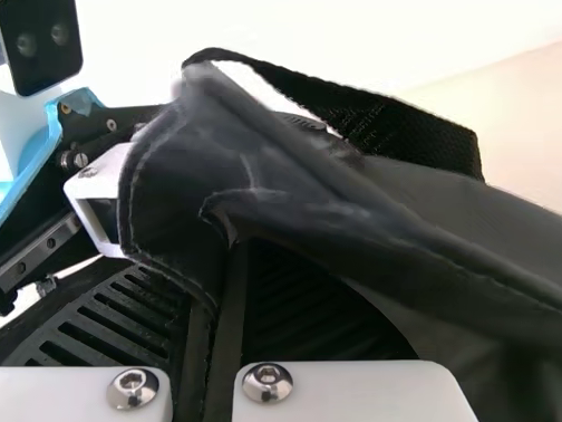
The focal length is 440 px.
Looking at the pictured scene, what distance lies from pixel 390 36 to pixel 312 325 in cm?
42.2

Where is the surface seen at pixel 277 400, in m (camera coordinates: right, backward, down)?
(-0.001, -0.063, 0.028)

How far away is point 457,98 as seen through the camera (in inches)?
19.02

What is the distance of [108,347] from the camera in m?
0.077

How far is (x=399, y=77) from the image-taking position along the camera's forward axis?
507 millimetres

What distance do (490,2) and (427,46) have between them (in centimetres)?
7.5

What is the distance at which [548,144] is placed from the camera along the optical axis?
39.3cm

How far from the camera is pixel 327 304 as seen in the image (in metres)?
0.091

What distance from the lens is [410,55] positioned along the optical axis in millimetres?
466

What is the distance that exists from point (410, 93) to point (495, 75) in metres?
0.095

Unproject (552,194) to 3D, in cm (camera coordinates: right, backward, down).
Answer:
(22.7, -37.6, -1.3)

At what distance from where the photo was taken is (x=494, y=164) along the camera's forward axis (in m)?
0.424

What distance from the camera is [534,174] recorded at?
1.287 feet

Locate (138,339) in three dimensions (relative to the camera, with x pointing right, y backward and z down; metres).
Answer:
(-0.027, -0.080, 0.024)

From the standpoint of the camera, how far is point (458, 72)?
1.557 feet

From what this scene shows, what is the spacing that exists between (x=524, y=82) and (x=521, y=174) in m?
0.097

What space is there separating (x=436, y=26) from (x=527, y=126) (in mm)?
126
